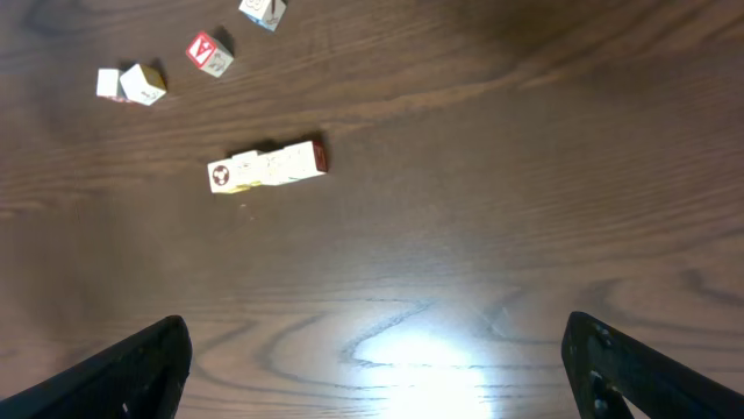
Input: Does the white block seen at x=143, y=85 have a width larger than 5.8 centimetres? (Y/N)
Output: N
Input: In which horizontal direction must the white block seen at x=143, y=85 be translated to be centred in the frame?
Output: Right
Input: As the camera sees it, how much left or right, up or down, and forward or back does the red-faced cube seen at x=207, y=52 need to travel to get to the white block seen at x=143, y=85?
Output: Left by 8.0 centimetres / down by 2.7 centimetres / forward by 2.1 centimetres
